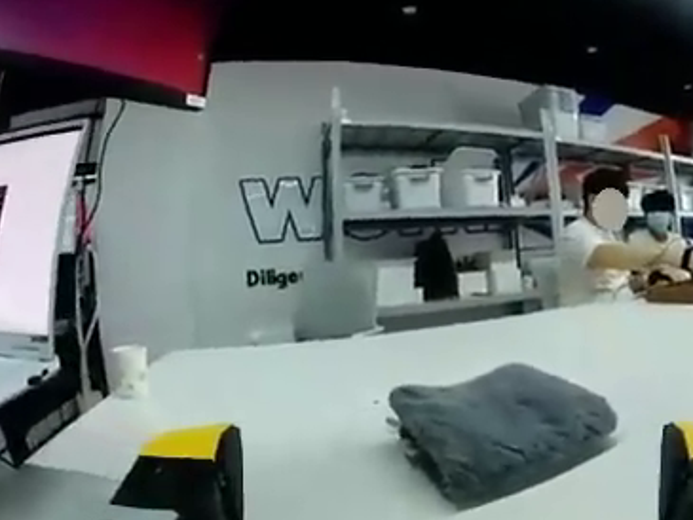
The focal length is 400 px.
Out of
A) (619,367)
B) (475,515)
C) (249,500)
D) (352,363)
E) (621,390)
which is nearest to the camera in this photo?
(475,515)

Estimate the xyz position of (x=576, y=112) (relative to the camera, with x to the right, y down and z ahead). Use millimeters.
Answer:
(1726, -1168, 2592)

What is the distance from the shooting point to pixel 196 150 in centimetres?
278.0

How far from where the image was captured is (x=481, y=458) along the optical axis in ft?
0.94

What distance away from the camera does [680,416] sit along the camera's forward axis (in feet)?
1.00

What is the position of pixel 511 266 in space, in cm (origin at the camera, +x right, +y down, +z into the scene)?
(117.4, 5.0, 270.1)

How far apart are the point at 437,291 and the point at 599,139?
1823 mm

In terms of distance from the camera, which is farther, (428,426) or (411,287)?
(411,287)

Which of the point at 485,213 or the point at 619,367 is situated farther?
the point at 485,213

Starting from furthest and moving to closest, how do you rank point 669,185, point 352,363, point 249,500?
point 669,185 > point 352,363 > point 249,500

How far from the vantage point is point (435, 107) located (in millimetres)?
3084

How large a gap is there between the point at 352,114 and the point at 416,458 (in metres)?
2.91

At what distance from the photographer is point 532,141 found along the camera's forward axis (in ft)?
8.37

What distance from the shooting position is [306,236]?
2853 millimetres

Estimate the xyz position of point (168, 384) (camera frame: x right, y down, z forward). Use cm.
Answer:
(-36.9, 24.0, 72.3)

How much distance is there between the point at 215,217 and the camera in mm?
2772

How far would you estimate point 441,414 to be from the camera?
0.36 meters

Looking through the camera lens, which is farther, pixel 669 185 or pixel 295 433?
pixel 669 185

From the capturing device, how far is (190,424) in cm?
51.1

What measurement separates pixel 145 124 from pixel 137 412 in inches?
110.65

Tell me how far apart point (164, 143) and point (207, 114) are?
395 mm

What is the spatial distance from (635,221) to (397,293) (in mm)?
1961

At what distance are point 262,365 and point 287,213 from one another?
2.05 m
